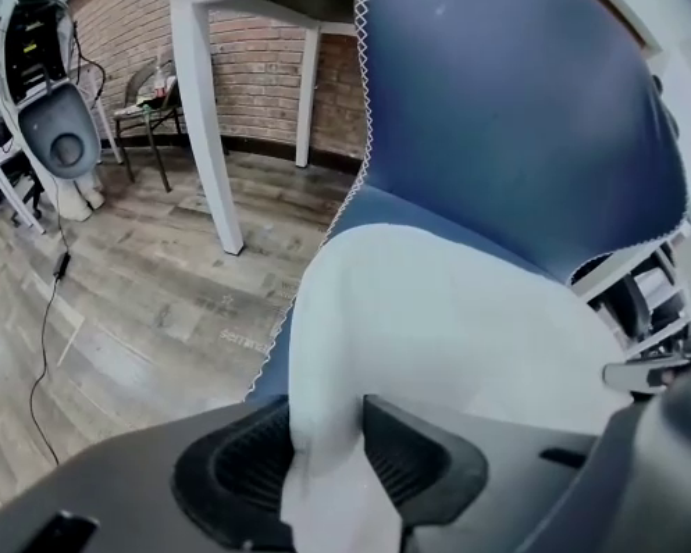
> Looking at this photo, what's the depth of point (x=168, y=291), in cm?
54.4 centimetres
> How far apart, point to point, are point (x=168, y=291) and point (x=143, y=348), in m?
0.197 metres
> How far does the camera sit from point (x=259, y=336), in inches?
21.2 inches
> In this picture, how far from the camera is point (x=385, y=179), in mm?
257 millimetres
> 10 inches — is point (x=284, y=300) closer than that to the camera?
no
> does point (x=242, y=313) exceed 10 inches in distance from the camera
yes
